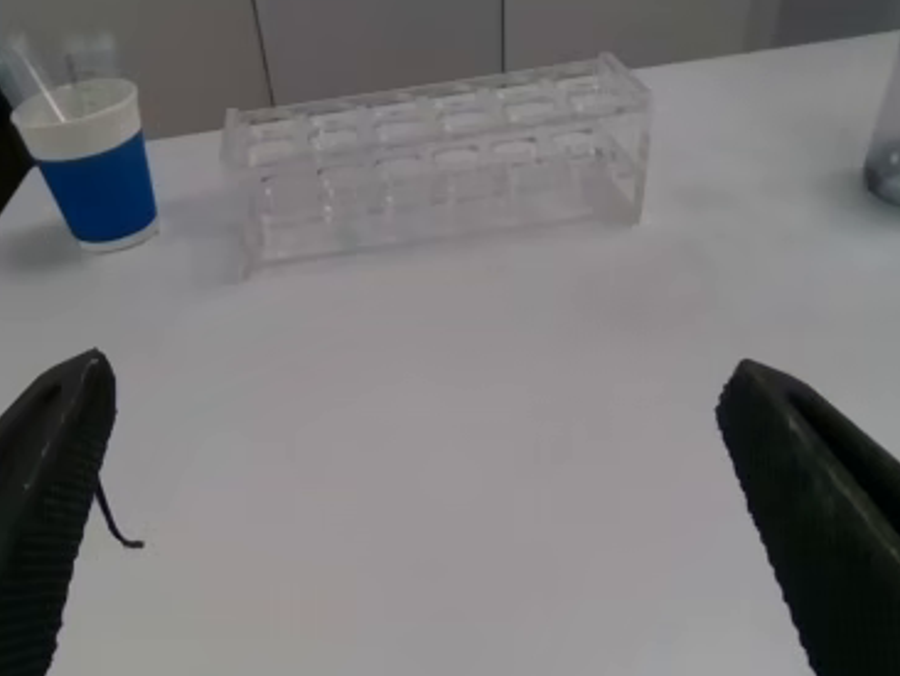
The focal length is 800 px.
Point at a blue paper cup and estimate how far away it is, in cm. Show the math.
Location: (87, 146)
Edge pixels: (70, 87), (111, 250)
Size in pixels = √((111 - 70)² + (250 - 87)²) = 168 px
Real size ≈ 10.1 cm
Depth = focal length · real size / size in pixels = 800 · 10.1 / 168 = 48.1 cm
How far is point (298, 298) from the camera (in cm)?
45.1
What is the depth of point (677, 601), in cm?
27.7
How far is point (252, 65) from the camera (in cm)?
130.0
